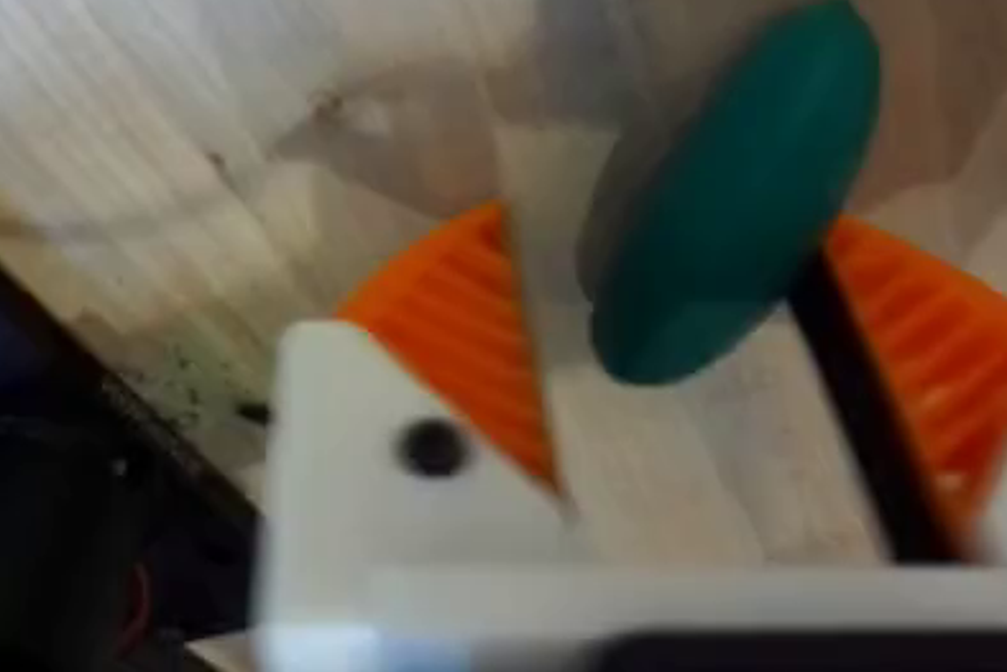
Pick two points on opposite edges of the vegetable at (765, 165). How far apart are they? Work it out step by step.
Actual size: about 8.6 cm
Edge pixels: (617, 379), (864, 22)
Size in the image = sqrt((864 - 617)^2 + (379 - 22)^2) = 434 px
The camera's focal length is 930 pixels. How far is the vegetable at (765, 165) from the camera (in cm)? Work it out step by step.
Depth = focal length * actual size / size in the image = 930 * 8.6 / 434 = 18.4 cm
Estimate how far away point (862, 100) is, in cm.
18.4
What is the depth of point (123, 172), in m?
0.198
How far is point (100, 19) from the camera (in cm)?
17.9
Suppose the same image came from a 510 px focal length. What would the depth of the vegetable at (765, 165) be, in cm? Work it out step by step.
Depth = focal length * actual size / size in the image = 510 * 8.6 / 434 = 10.1 cm
